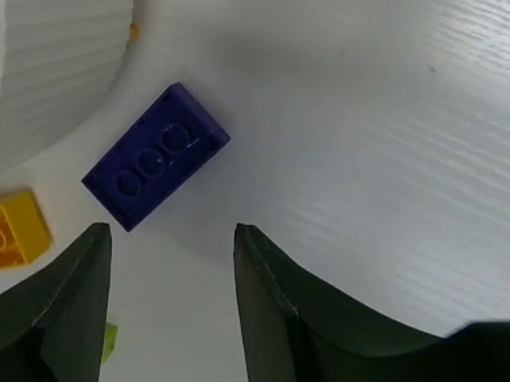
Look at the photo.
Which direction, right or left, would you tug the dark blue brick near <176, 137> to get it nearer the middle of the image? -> right
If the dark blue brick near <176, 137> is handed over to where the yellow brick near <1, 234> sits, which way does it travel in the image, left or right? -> left
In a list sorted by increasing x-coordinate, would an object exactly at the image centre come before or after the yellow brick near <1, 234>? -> after
